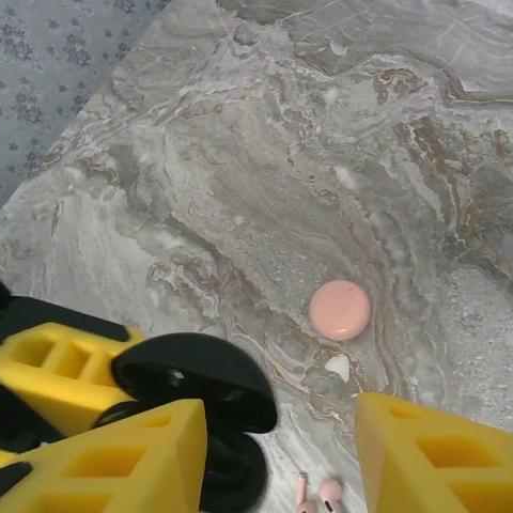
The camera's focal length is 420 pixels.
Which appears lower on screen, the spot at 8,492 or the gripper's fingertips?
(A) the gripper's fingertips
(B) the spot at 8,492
B
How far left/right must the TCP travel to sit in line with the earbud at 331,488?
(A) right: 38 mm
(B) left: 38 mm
A
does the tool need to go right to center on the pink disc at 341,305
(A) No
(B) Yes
B
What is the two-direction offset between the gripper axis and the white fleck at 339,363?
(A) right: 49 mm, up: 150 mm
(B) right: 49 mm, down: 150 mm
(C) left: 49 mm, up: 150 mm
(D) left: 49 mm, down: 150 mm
B
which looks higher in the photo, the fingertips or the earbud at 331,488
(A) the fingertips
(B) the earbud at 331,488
A
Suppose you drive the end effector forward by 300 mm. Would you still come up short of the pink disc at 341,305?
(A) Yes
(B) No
B
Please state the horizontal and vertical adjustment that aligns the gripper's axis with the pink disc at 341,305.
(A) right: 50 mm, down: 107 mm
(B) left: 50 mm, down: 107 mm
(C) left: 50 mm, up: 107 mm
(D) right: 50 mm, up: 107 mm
A
